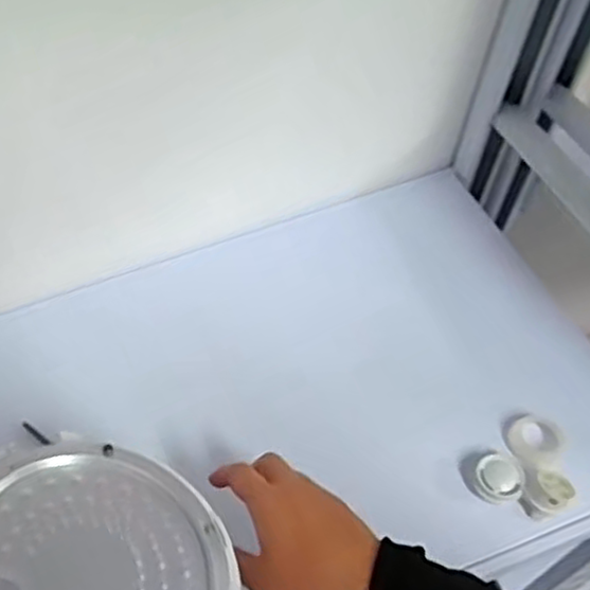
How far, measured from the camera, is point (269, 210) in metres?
0.94

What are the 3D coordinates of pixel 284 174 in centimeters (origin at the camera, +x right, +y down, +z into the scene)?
(-1.6, -14.8, 93.1)

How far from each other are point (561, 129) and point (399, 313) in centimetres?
25.6

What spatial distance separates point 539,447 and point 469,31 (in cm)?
40.9

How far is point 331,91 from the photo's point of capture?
87.2 centimetres

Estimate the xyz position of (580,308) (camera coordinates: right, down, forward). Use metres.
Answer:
(0.514, 0.025, 1.484)

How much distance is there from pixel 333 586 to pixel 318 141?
1.802ft

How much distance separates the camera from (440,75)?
2.730ft

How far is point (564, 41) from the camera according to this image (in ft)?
2.63

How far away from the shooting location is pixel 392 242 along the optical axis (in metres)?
0.83

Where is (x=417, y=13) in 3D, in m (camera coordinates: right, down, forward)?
(0.121, -0.288, 0.798)

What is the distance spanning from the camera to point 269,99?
883mm

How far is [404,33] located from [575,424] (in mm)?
427

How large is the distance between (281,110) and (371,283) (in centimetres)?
23.1

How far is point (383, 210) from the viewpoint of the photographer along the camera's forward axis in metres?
0.84

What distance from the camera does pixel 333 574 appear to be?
504 mm

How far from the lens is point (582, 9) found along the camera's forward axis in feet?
2.53
